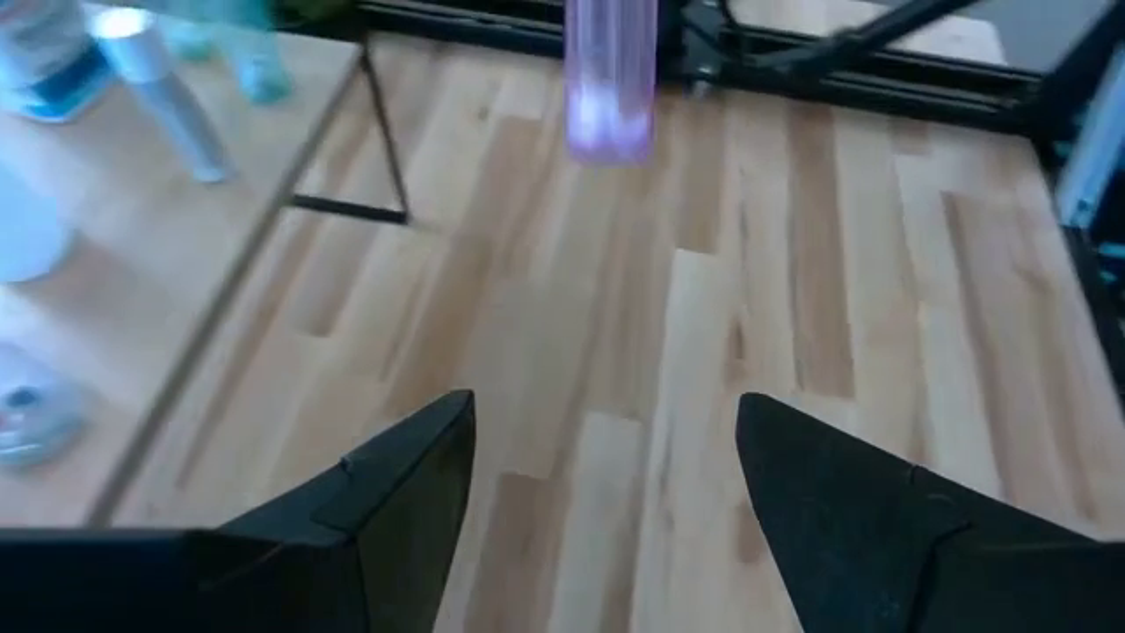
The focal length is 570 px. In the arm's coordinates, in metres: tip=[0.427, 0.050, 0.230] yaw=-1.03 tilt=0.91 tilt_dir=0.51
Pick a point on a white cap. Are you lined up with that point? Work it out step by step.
White cap: pixel (123, 27)
Spot straight below the gripper: (570, 590)
Offset right in the image ≈ -0.169 m
Offset up in the image ≈ 0.154 m
Image right, in the arm's axes = (cos(yaw), sin(yaw)) = (cos(-1.03), sin(-1.03)) = (0.515, -0.857)
Image up, in the arm's axes = (-sin(yaw), cos(yaw)) = (0.857, 0.515)
Move = offset right * image right + offset up * image up = -0.169 * (0.515, -0.857) + 0.154 * (0.857, 0.515) = (0.045, 0.224) m
Target = tip + move = (0.427, 0.050) + (0.045, 0.224) = (0.472, 0.274) m
Distance to move = sqrt(0.045^2 + 0.224^2) = 0.228 m
Lined up (within 0.02 m)? 0.228 >= 0.02, so no
